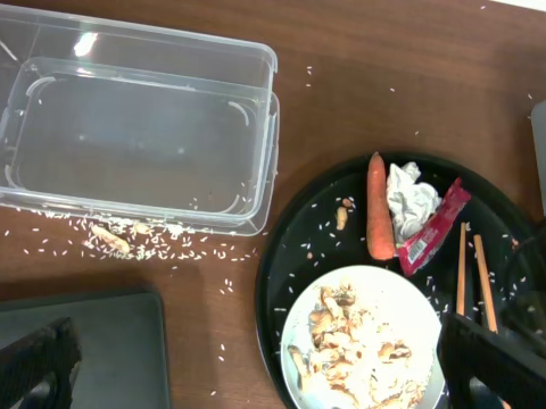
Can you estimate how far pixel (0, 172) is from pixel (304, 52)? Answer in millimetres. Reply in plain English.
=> Between pixel (304, 52) and pixel (0, 172), the distance is 406 millimeters.
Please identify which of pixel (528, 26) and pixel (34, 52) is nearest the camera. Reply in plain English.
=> Between pixel (528, 26) and pixel (34, 52), the one that comes first in depth is pixel (34, 52).
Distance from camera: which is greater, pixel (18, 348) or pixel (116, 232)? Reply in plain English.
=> Between pixel (116, 232) and pixel (18, 348), the one that lies farther from the camera is pixel (116, 232).
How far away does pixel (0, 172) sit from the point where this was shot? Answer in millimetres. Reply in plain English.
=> The distance between the lens and pixel (0, 172) is 416 millimeters.
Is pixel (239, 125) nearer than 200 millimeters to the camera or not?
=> no
